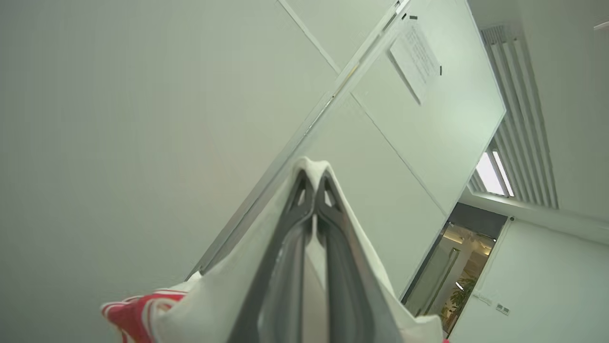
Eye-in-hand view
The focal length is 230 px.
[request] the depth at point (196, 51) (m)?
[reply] ~0.555 m
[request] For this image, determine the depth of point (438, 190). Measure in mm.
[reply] ~1063 mm
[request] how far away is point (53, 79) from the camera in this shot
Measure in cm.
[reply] ~43.7 cm
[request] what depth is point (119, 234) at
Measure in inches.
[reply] ~21.4 in
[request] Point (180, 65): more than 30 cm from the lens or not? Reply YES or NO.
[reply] YES
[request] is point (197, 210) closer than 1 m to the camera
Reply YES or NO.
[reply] YES
